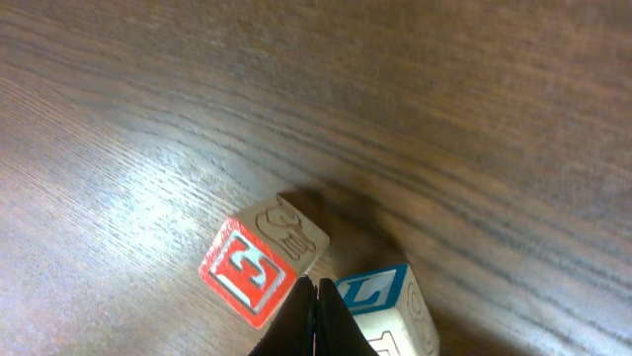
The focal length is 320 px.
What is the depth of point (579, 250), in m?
0.095
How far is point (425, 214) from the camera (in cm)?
11.0
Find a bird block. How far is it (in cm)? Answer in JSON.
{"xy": [269, 245], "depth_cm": 10.1}
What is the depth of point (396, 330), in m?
0.090
